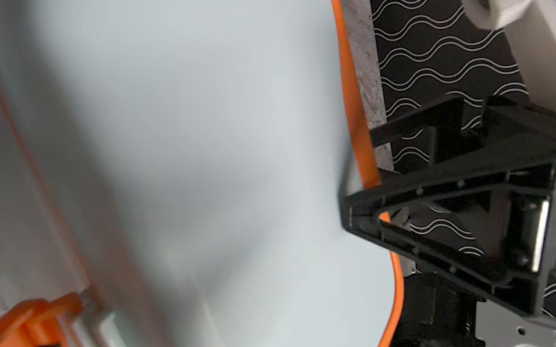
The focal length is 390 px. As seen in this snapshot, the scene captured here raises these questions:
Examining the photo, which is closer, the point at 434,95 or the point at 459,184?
the point at 459,184

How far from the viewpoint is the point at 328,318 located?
0.165 metres

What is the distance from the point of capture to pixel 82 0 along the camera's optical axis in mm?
81

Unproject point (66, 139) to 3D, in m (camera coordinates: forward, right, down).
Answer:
(0.087, -0.050, -0.008)

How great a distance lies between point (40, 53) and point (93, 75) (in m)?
0.011

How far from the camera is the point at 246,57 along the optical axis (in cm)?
12.1

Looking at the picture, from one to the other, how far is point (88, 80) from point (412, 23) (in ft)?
2.208

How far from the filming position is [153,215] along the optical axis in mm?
98

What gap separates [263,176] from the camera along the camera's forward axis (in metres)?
0.129

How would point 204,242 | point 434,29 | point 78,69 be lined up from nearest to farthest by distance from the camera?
1. point 78,69
2. point 204,242
3. point 434,29

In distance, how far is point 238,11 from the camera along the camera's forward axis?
118 mm

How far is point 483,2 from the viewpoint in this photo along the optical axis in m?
0.171

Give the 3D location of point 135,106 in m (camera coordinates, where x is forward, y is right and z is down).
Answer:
(0.092, -0.035, -0.016)

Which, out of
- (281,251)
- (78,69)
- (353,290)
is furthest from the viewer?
(353,290)

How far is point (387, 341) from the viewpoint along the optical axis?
21.7 cm

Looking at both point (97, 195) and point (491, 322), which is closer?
point (97, 195)

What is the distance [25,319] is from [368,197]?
0.422 feet

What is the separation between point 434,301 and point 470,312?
0.033 meters

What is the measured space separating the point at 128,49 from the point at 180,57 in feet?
0.049

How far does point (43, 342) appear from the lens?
9.7 cm

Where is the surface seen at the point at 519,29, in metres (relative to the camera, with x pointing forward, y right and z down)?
(0.179, 0.105, -0.060)

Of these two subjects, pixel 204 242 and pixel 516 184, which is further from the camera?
pixel 516 184
